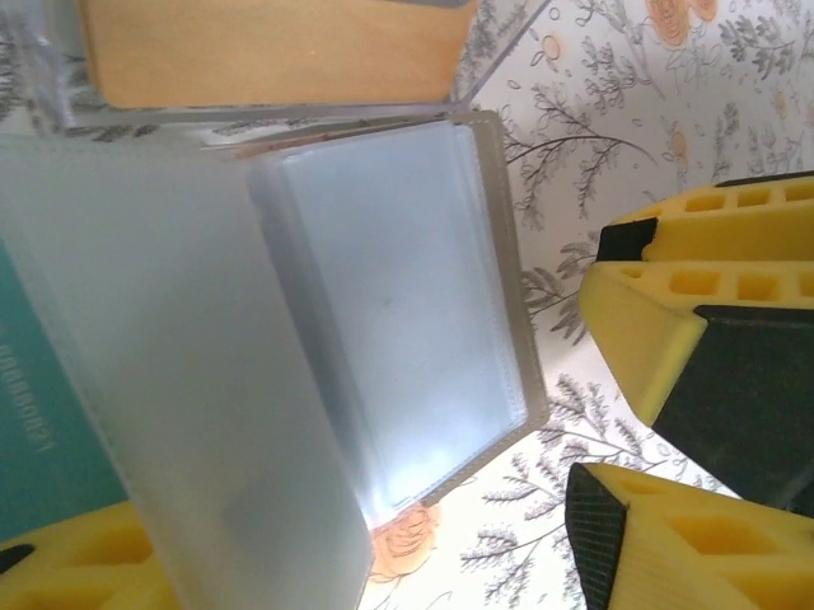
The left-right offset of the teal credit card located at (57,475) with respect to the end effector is 6.4 cm to the left.
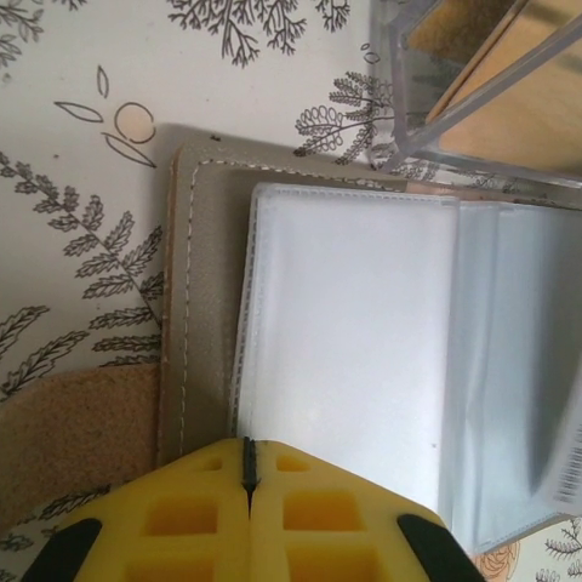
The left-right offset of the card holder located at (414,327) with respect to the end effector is 3.8 cm to the right.
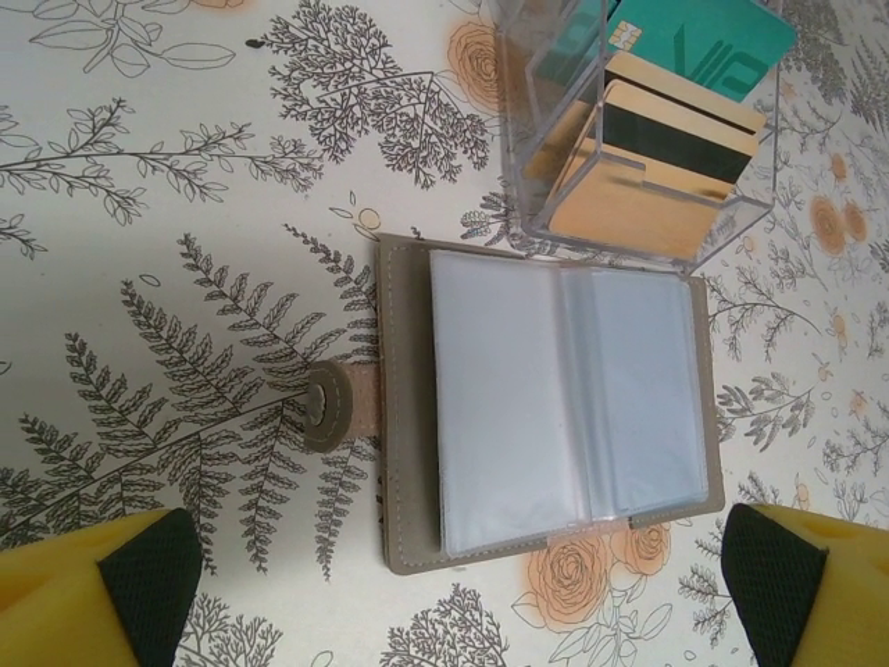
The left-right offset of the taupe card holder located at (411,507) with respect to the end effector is 1.3 cm to the left.
